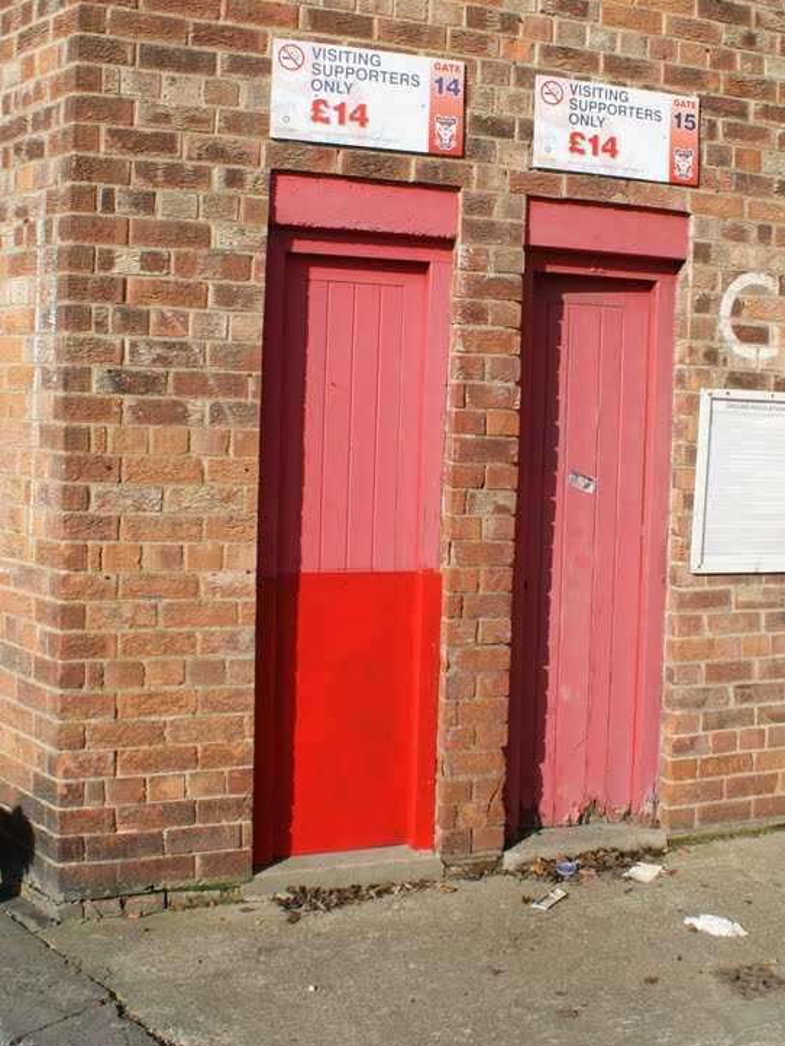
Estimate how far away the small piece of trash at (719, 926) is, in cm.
511.7
